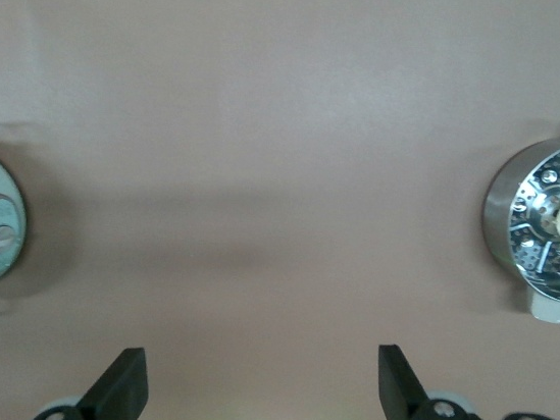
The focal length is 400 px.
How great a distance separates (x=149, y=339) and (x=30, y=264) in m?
0.236

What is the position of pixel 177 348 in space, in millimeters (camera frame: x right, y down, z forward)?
(-175, 238, 684)

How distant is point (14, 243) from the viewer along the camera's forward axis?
59.6 centimetres

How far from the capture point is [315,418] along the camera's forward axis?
27.50 inches

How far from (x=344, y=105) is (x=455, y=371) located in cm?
48.8

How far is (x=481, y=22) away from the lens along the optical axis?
0.564m

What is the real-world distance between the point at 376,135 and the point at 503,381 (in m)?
0.481

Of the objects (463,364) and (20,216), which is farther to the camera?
(463,364)

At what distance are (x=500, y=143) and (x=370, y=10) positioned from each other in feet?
0.922

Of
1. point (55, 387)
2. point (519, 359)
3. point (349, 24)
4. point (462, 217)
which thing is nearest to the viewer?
point (349, 24)

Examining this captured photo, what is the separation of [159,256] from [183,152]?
176 millimetres

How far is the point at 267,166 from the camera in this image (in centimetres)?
61.8

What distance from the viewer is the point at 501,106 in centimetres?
58.5

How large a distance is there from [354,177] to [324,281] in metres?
0.177

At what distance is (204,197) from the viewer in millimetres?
632

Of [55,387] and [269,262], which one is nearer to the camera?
[269,262]

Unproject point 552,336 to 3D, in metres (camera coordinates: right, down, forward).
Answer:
(0.460, 0.215, 0.650)

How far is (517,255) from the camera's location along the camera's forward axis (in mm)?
629

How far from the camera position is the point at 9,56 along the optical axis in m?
0.605

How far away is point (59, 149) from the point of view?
0.628 metres

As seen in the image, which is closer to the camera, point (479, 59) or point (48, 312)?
point (479, 59)

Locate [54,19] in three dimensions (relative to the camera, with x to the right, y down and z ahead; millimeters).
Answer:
(-337, -285, 592)

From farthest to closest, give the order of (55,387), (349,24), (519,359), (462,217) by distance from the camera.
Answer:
(55,387), (519,359), (462,217), (349,24)
